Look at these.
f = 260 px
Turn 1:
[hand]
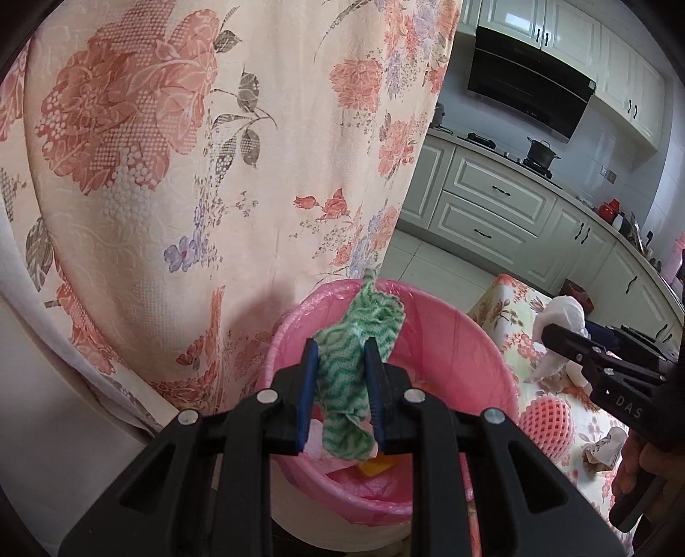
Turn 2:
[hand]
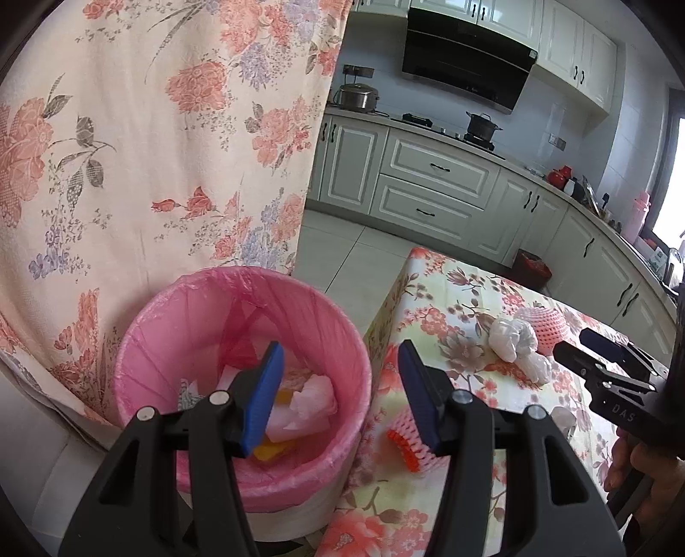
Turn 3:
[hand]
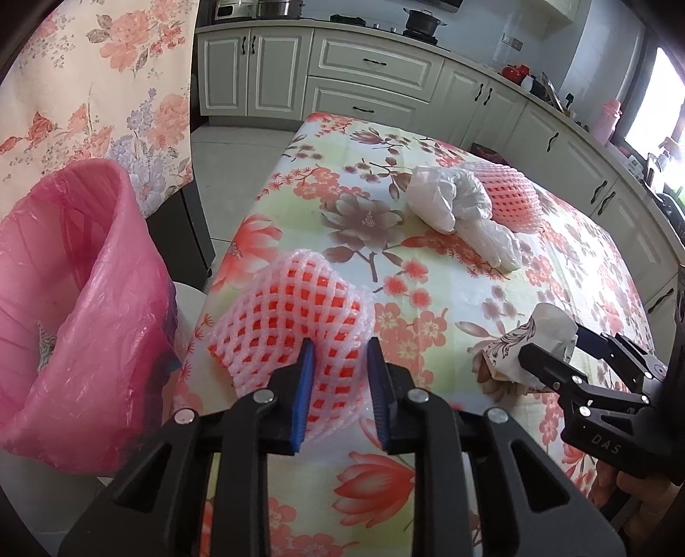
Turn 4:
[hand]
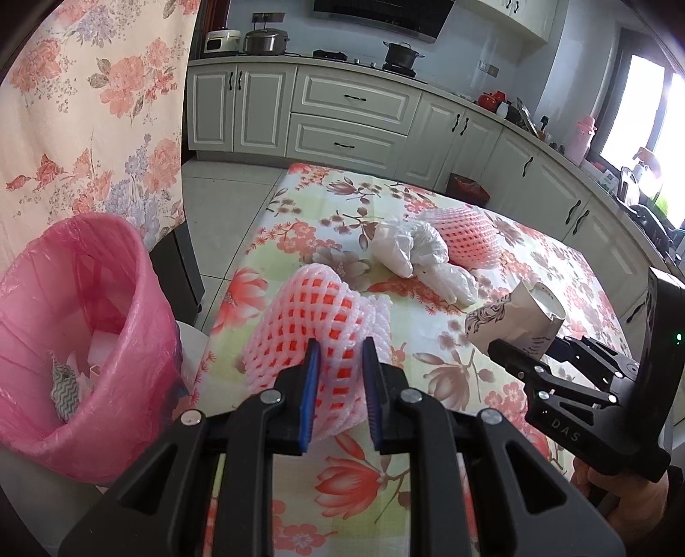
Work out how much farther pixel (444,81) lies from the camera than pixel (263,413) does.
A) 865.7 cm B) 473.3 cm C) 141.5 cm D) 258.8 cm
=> C) 141.5 cm
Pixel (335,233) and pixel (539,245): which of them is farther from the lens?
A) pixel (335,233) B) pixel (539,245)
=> B) pixel (539,245)
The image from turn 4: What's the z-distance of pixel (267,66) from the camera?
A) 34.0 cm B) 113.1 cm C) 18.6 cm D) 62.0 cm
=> B) 113.1 cm
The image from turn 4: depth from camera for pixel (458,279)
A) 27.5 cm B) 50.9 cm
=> A) 27.5 cm
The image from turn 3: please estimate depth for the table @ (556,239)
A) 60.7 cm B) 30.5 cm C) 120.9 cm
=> B) 30.5 cm
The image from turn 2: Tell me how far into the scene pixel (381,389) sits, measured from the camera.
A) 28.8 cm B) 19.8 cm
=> A) 28.8 cm
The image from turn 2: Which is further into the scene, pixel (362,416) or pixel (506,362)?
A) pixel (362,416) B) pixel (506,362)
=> B) pixel (506,362)
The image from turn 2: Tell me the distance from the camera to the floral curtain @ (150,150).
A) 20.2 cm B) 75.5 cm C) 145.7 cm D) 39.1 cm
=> A) 20.2 cm
